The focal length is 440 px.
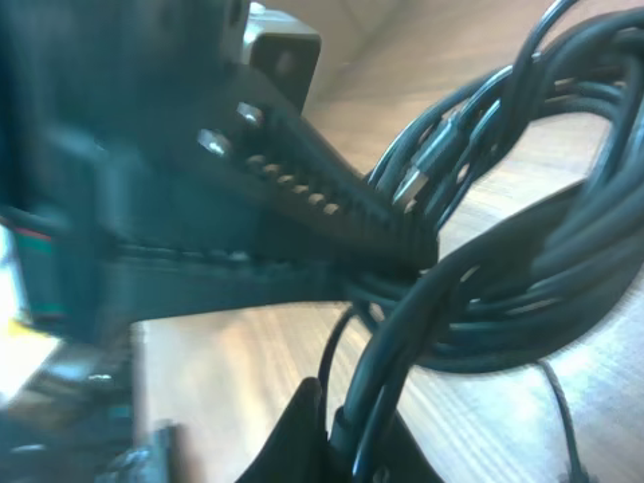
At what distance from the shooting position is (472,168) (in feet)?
0.412

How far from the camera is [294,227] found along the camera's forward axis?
9.9cm

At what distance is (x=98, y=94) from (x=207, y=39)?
0.037m

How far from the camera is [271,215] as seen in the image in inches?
3.80

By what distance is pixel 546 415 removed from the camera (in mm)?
216

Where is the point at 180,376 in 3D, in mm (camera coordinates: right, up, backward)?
(-172, -165, -542)

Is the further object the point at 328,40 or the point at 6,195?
the point at 328,40

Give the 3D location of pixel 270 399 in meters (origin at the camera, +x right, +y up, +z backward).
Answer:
(-0.045, -0.139, -0.387)

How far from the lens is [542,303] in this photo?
0.098 m

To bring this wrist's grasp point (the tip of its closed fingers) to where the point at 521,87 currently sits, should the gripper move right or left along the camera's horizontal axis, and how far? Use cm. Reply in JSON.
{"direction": "right", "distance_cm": 4.9}

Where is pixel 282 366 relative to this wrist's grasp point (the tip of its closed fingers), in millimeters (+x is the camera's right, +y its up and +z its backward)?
(-41, -81, -308)

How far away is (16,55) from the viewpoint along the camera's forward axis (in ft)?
0.262

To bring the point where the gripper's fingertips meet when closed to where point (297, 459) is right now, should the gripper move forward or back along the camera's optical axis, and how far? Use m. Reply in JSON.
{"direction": "back", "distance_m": 0.034}

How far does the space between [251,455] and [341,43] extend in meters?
0.710

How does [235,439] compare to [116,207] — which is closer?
[116,207]

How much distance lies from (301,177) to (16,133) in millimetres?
59

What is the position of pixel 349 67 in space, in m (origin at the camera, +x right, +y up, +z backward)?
(0.052, 0.322, -0.803)

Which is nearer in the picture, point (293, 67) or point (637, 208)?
point (637, 208)

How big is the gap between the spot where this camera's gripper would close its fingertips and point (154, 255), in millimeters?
54

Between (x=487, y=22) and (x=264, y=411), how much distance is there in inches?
20.15

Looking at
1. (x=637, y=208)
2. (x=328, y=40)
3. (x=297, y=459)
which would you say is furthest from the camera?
(x=328, y=40)

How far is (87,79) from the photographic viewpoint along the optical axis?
8.5 centimetres

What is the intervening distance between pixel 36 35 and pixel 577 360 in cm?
25.3

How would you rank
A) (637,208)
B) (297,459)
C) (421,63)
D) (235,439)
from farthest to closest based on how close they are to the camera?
1. (421,63)
2. (235,439)
3. (637,208)
4. (297,459)

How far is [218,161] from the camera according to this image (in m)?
0.091

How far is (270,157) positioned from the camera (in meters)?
0.110

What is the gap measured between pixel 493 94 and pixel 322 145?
0.163 feet
